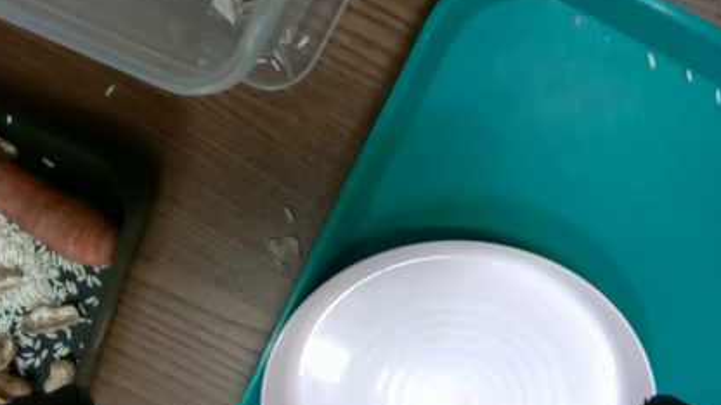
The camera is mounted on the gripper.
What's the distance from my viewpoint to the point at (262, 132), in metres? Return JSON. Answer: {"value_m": 0.263}
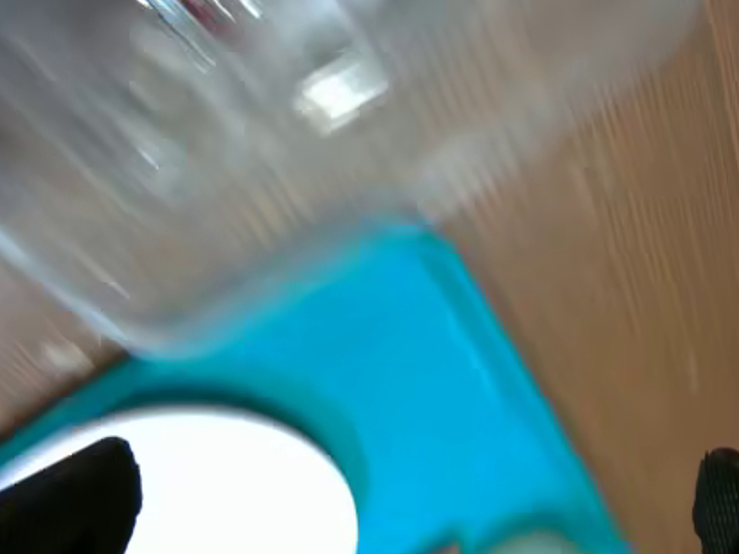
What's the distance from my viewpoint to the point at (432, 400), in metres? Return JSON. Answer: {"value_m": 0.332}
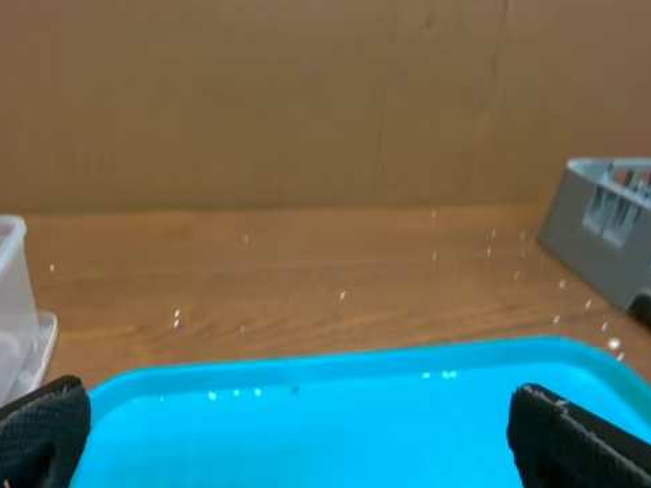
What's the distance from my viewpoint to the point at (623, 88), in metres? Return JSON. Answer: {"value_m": 0.642}
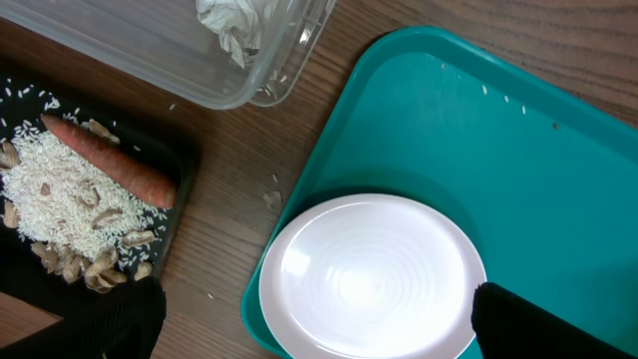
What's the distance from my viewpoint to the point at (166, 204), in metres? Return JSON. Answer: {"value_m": 0.249}
